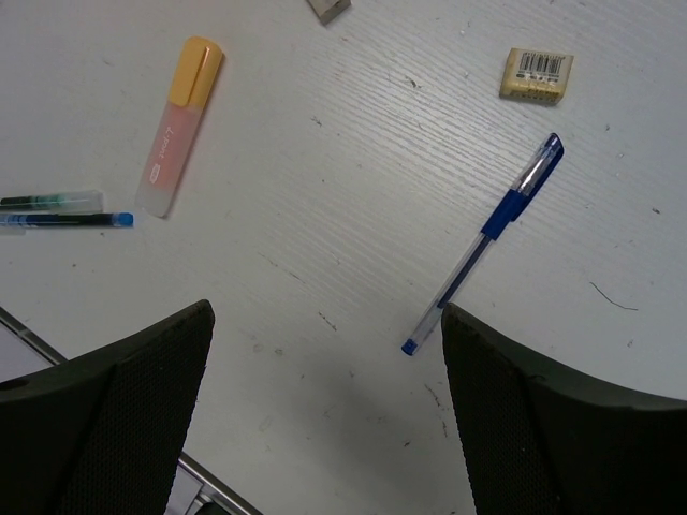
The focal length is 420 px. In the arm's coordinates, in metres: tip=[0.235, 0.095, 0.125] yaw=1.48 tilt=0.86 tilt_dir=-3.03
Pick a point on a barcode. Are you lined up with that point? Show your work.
Barcode: pixel (532, 63)
Spot straight below the gripper: (375, 282)
Error right in the image ≈ 0.086 m
Error up in the image ≈ 0.121 m
Image right, in the arm's axes = (cos(yaw), sin(yaw)) = (cos(1.48), sin(1.48)) = (0.091, 0.996)
Image up, in the arm's axes = (-sin(yaw), cos(yaw)) = (-0.996, 0.091)
Move = error right × image right + error up × image up = 0.086 × (0.091, 0.996) + 0.121 × (-0.996, 0.091) = (-0.113, 0.097) m
New position = tip + move = (0.235, 0.095) + (-0.113, 0.097) = (0.122, 0.192) m
Length of the move = √((-0.113)² + 0.097²) = 0.149 m
Lined up (within 0.02 m)? 0.149 ≥ 0.02, so no
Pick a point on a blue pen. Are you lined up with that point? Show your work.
Blue pen: pixel (538, 171)
Spot straight below the gripper: (375, 282)
Error right in the image ≈ 0.091 m
Error up in the image ≈ 0.066 m
Image right, in the arm's axes = (cos(yaw), sin(yaw)) = (cos(1.48), sin(1.48)) = (0.091, 0.996)
Image up, in the arm's axes = (-sin(yaw), cos(yaw)) = (-0.996, 0.091)
Move = error right × image right + error up × image up = 0.091 × (0.091, 0.996) + 0.066 × (-0.996, 0.091) = (-0.057, 0.097) m
New position = tip + move = (0.235, 0.095) + (-0.057, 0.097) = (0.178, 0.192) m
Length of the move = √((-0.057)² + 0.097²) = 0.113 m
Lined up (within 0.02 m)? 0.113 ≥ 0.02, so no
